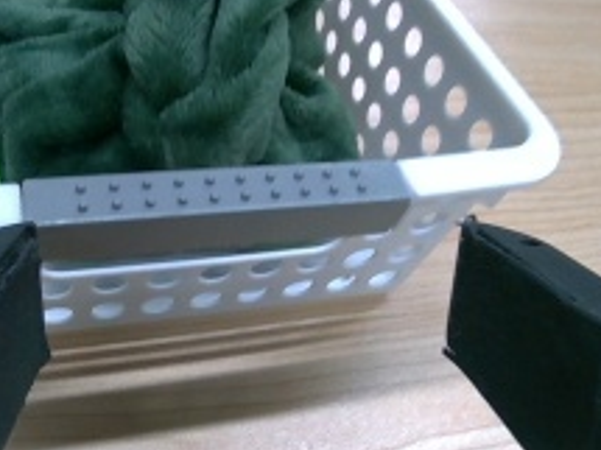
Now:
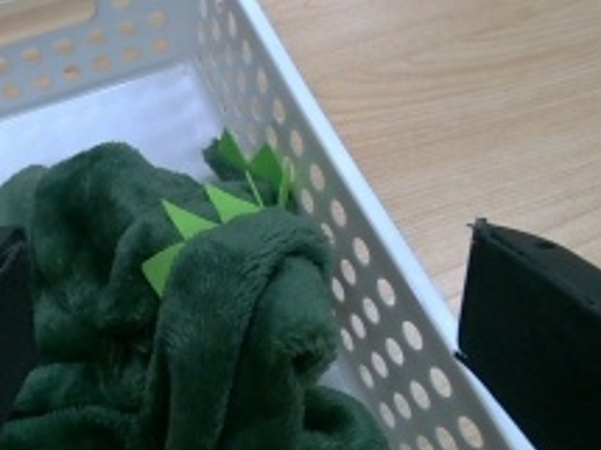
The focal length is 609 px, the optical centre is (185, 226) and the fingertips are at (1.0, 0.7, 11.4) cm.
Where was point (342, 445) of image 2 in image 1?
[315, 104]
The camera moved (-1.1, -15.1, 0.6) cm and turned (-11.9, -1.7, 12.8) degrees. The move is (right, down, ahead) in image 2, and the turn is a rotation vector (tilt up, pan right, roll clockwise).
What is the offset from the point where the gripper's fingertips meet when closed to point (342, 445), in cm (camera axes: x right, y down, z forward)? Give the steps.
In image 1: (315, 104)
Lens distortion: small
With the camera's turn undone = (315, 104) rotated by (11.9, 1.7, -12.8) degrees = (296, -67)
Disparity in y = -67 - 445 = -512 px
Pixels from centre = -67 - 226 = -293 px
Depth = (focal length * move down - pixels from centre * move ahead) / disparity = (609 * (-15.1) - (-293) * 0.6) / (-512) = (-9195.9 - (-175.8)) / (-512) = -9020.1 / (-512) = 17.6 cm
Right of the camera = (x - centre x) * depth / focal length = (342 - 185) * 17.6 / 609 = 4.5 cm
Down from the camera = (y - centre y) * depth / focal length = (445 - 226) * 17.6 / 609 = 6.3 cm
From the fingertips = (right, down, depth) - fingertips = (4.5, 6.3, 17.6) - (1.0, 0.7, 11.4) = (3.5, 5.6, 6.2) cm
Between the fingers? no
